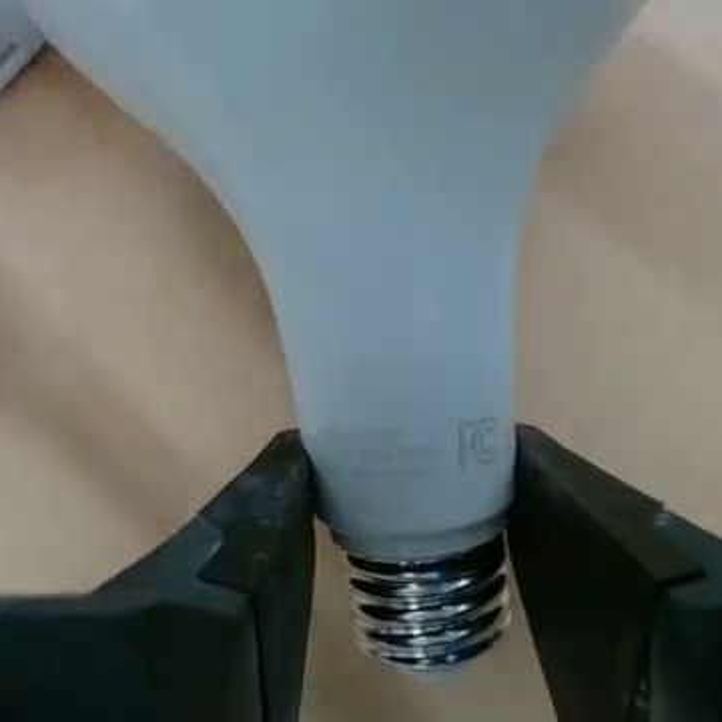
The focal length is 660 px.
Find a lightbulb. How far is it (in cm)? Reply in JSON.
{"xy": [359, 113], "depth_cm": 7.5}
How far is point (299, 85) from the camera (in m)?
0.074
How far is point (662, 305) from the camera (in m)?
0.117
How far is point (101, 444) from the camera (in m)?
0.117
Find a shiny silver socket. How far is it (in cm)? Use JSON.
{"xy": [432, 604], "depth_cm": 9.3}
